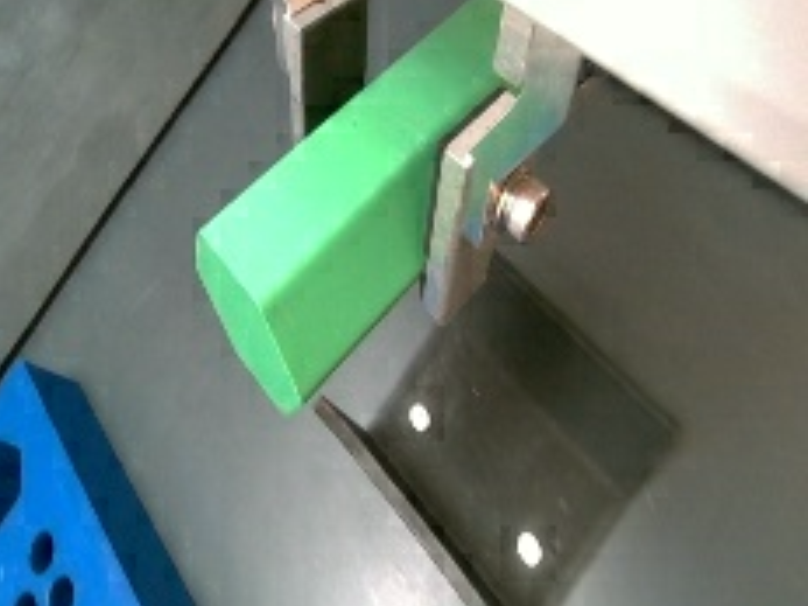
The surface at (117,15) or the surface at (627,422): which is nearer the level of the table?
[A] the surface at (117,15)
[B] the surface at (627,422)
[B] the surface at (627,422)
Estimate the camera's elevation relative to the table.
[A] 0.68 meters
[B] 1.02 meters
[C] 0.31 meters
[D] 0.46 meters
[C] 0.31 meters
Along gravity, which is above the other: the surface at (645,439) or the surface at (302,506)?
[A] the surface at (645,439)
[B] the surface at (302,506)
[A] the surface at (645,439)
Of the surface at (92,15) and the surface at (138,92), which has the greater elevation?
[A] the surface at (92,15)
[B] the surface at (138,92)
[A] the surface at (92,15)
